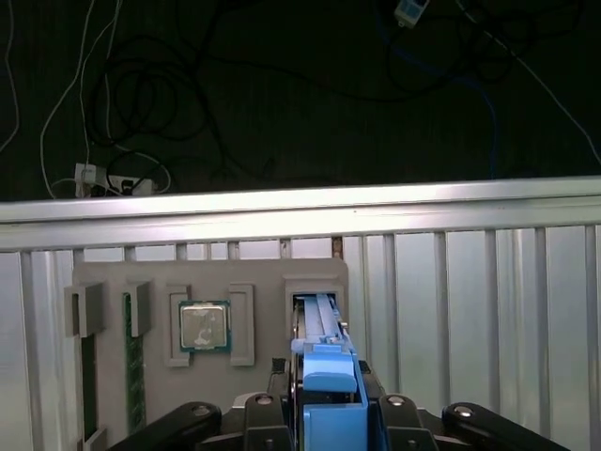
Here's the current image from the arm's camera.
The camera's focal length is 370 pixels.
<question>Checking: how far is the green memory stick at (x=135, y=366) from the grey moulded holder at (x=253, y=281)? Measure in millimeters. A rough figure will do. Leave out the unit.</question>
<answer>107</answer>
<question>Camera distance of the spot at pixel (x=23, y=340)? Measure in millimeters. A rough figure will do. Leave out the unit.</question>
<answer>287</answer>
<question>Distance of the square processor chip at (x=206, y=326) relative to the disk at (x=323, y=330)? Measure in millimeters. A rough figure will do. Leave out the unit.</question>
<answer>129</answer>
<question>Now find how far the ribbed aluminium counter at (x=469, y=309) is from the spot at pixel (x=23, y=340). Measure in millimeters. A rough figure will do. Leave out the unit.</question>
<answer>351</answer>
